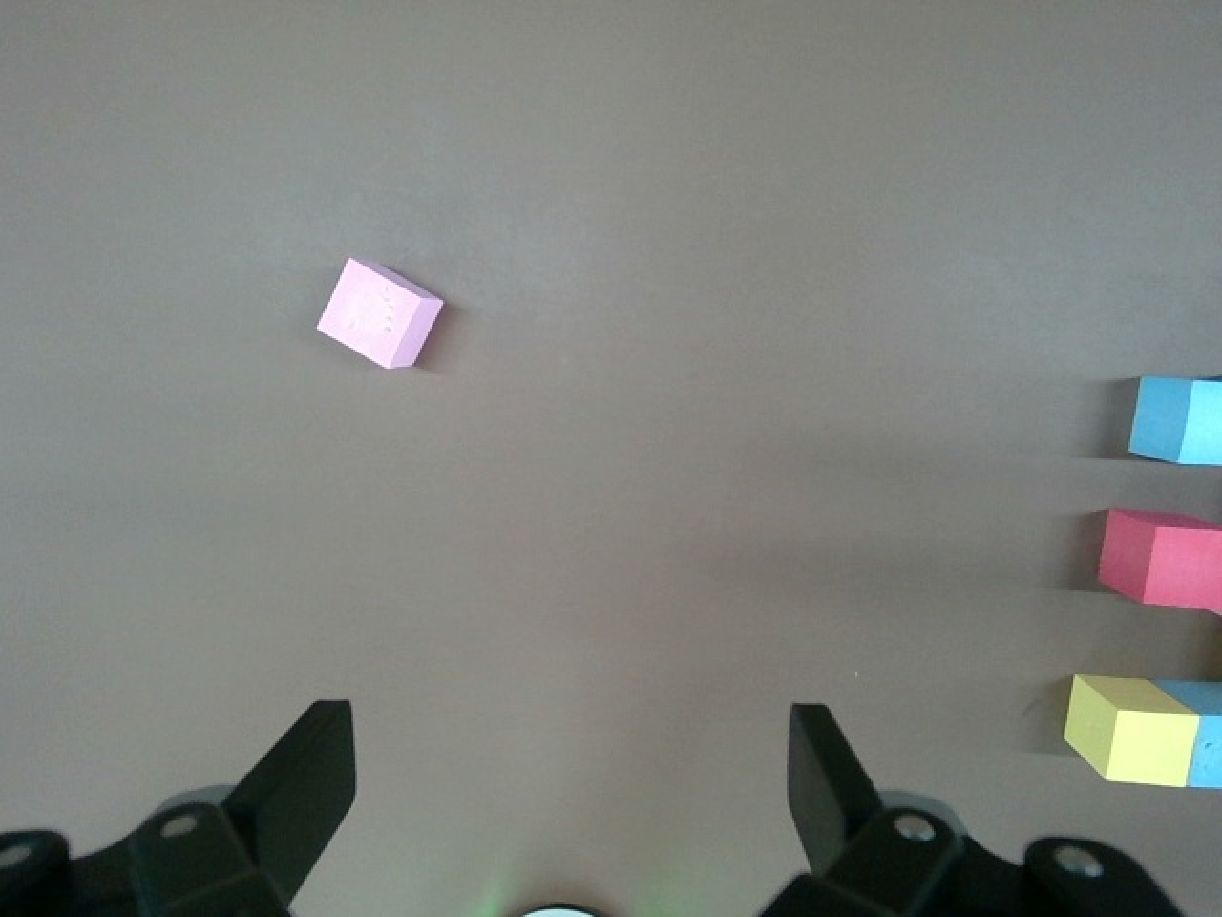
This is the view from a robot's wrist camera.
(1) What's the spatial distance between the stray pink cube at <1159, 558> and the light blue cube at <1177, 421> in centimetres?
Solution: approximately 10 cm
(2) How far does the camera sit from the light blue cube at <1177, 421> in centimetres?
Solution: approximately 54 cm
(3) For a 4 cm opening, is the block at <379, 314> narrow enough? Yes or no?
Solution: no
